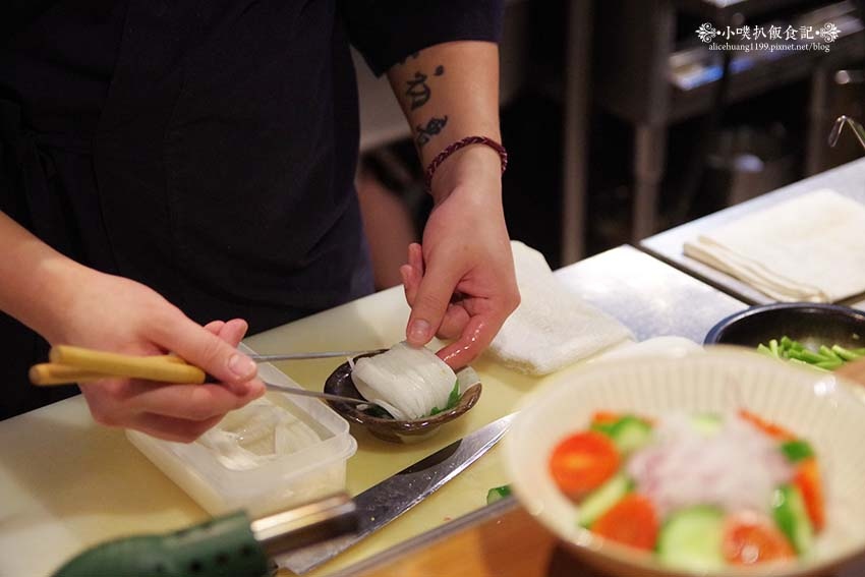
The actual distance between the dark bowl near (390,423) and the white folded cloth near (551,322) is close to 0.22 m.
In this image, the depth of the dark bowl near (390,423) is roughly 1.27 m.
The z-distance from the camera to the white folded cloth near (551,322) is 1.42 m.
